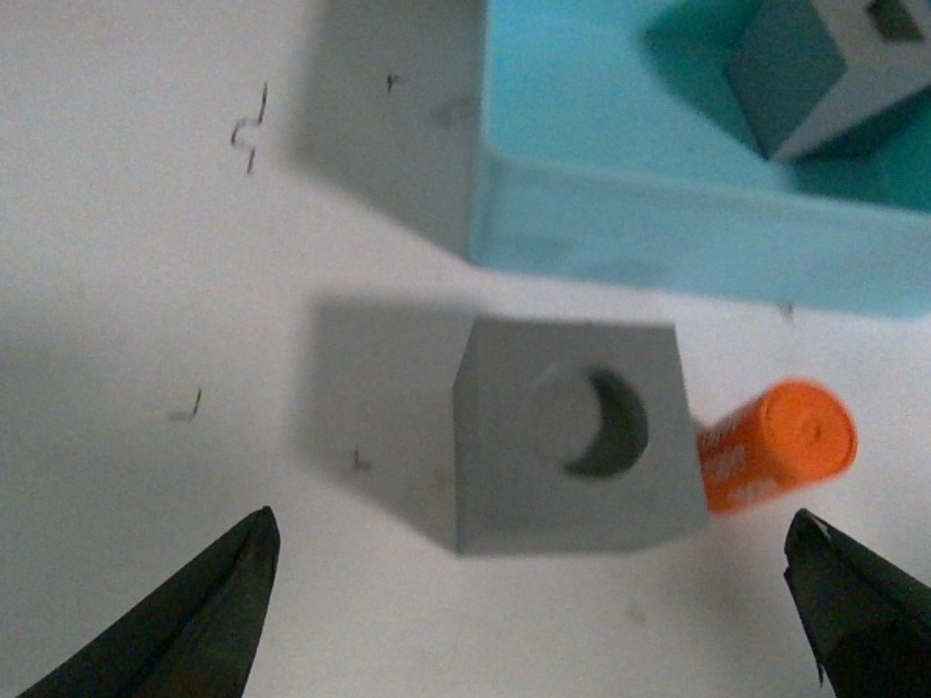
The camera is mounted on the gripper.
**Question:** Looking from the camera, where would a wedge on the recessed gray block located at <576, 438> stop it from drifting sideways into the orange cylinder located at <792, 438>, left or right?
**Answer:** right

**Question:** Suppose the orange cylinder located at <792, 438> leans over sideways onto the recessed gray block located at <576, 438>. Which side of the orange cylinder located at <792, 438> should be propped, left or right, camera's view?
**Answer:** left

